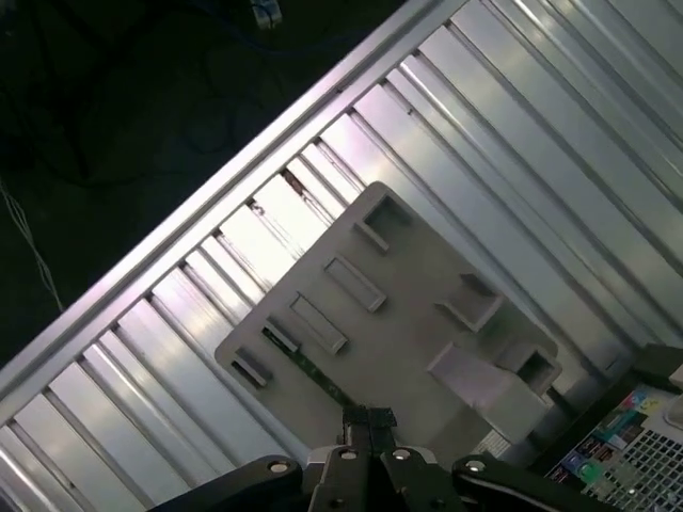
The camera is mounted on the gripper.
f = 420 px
(1) Estimate depth: the surface at (339, 104). In centimeters, please. Round it. Answer in JSON.
Solution: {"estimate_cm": 37}
(2) Depth of the plate seen at (416, 289) from the viewer (centimeters)? Round it. Answer in JSON.
Solution: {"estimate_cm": 36}
(3) Going by depth from the camera, is the ram seen at (306, 366) the nearer one relative to the surface at (353, 16)? Answer in JSON.
Solution: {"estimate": true}
(4) Which sits closer to the camera, the surface at (483, 208) or the surface at (82, 266), in this frame? Answer in JSON.
Solution: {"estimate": "surface at (483, 208)"}
(5) For this photo, is the surface at (384, 432) or the surface at (590, 338) closer to the camera? Answer in JSON.
Solution: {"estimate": "surface at (384, 432)"}
(6) distance from camera to the surface at (228, 401) (centimeters)? Round it. Answer in JSON.
Solution: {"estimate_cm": 36}
(7) How distant is the surface at (228, 401) from the ram seen at (306, 366) (centimeters)? Round it. Answer in JSON.
Solution: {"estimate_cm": 8}
